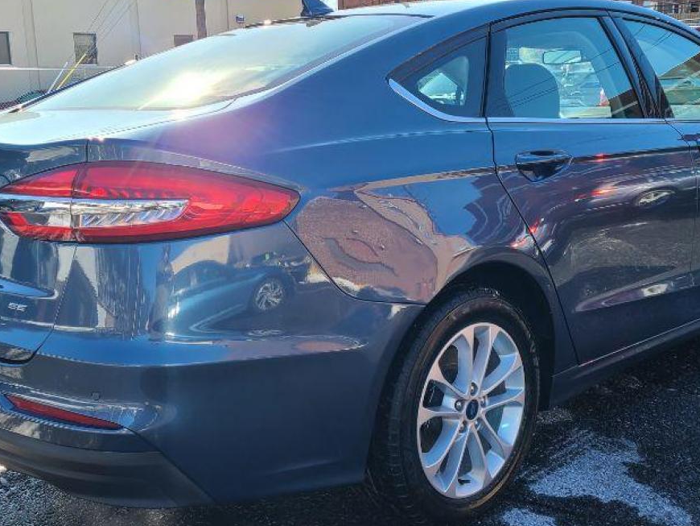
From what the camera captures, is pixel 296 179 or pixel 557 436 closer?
pixel 296 179

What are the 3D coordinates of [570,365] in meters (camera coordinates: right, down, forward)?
(0.79, 0.37, 2.94)

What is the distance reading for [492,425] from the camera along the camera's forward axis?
2703mm

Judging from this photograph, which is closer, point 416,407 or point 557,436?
point 416,407

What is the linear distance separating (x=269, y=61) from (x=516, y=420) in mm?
1435

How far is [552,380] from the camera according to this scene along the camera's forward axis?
9.55 ft

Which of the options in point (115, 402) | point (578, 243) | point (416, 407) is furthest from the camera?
point (578, 243)

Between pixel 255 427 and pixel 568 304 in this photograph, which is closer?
pixel 255 427

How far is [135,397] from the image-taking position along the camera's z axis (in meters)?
1.93

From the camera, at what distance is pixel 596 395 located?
3.74 metres

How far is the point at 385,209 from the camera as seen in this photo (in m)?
2.24

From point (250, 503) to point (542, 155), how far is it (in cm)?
149

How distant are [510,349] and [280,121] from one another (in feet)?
3.63

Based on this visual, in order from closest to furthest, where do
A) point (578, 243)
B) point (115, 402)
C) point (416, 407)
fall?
point (115, 402), point (416, 407), point (578, 243)

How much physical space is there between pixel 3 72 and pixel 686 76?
30181mm

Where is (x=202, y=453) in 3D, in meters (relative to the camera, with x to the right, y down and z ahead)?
(-0.36, 0.46, 2.01)

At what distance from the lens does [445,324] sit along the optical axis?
94.2 inches

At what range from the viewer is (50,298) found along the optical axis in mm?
2019

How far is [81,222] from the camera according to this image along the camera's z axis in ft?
6.44

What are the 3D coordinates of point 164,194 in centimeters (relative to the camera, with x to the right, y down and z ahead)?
(-43, -16, 194)

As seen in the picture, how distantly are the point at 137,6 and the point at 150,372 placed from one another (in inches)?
1435

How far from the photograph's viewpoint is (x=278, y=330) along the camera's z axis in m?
2.04

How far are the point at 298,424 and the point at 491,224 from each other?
848mm
